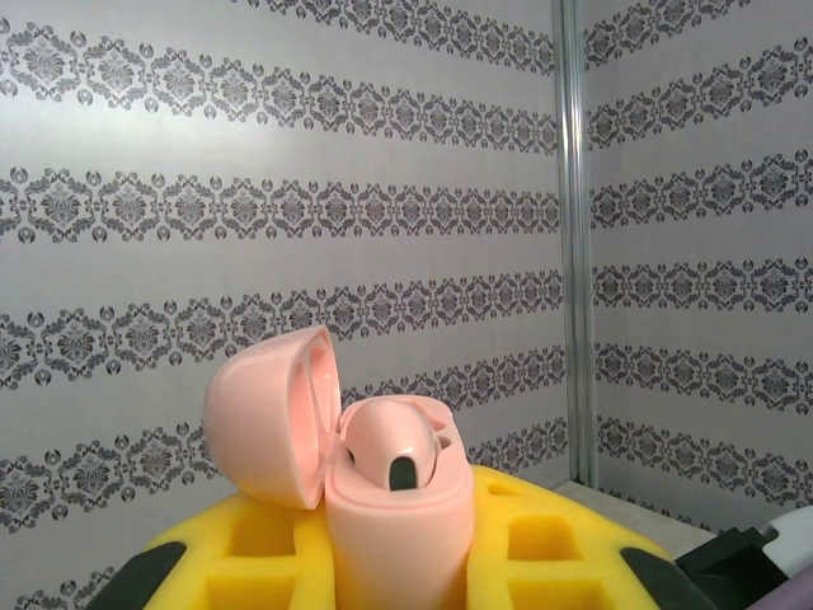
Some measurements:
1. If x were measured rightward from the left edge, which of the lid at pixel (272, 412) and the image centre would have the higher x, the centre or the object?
the centre
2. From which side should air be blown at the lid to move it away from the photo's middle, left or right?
right
